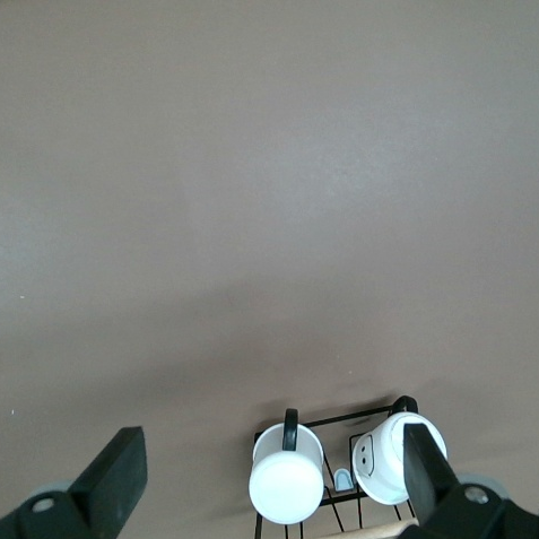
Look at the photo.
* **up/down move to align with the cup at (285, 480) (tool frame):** 0.21m down
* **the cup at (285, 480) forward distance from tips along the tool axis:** 0.30m
